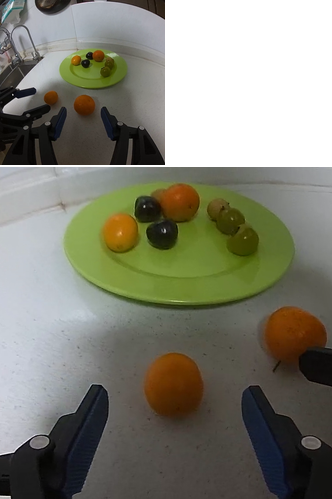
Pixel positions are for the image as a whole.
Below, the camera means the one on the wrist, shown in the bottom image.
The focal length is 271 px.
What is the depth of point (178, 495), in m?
0.115
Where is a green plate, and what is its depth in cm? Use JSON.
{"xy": [187, 282], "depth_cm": 20.1}
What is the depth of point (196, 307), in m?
0.199
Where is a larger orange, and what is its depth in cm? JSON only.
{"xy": [295, 334], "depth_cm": 14.5}
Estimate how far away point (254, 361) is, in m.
0.169
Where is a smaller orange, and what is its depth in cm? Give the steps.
Pixel: (174, 390)
Opposite edges: (173, 352), (173, 418)
Size in the image = 418 - 352 = 66 px
Real size ≈ 3.4 cm
Distance = focal length * real size / size in the image = 271 * 3.4 / 66 = 14.0 cm
